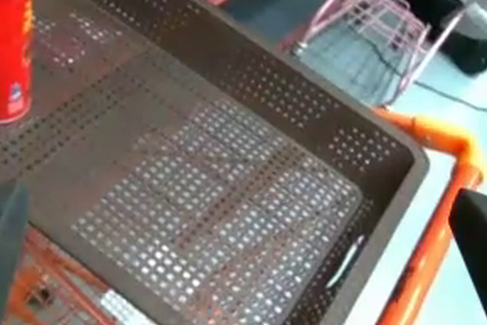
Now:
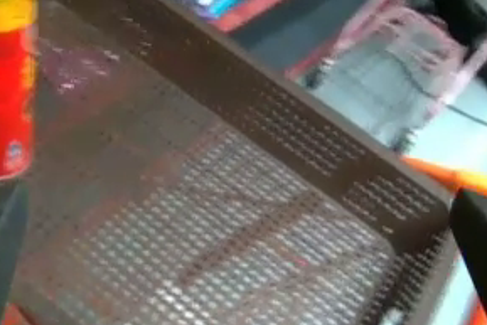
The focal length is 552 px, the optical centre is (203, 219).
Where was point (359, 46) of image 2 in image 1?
[330, 28]
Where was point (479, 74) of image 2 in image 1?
[445, 52]
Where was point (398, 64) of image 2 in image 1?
[368, 45]
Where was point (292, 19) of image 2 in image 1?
[265, 5]
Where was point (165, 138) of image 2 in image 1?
[157, 91]
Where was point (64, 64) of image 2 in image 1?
[61, 29]
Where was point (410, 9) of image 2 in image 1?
out of view
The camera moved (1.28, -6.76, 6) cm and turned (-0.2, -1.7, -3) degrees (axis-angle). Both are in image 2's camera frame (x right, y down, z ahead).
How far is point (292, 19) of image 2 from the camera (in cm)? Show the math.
Match in image 1: (265, 5)
Lens distortion: small
With the camera's turn undone = (265, 5) rotated by (0.2, 1.7, 3) degrees = (293, 6)
Parallax in y = 6 - 19 = -13 px
Pixels from centre = 6 - 219 = -213 px
Depth = (focal length * move down - pixels from centre * move ahead) / parallax = (552 * (-6.76) - (-213) * 6) / (-13) = (-3731.52 - (-1278)) / (-13) = -2453.52 / (-13) = 188.7 cm
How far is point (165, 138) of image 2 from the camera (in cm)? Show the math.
Match in image 1: (157, 91)
Lens distortion: small
With the camera's turn undone = (157, 91) rotated by (0.2, 1.7, 3) degrees = (180, 87)
Parallax in y = 87 - 138 = -51 px
Pixels from centre = 87 - 219 = -132 px
Depth = (focal length * move down - pixels from centre * move ahead) / parallax = (552 * (-6.76) - (-132) * 6) / (-51) = (-3731.52 - (-792)) / (-51) = -2939.52 / (-51) = 57.6 cm
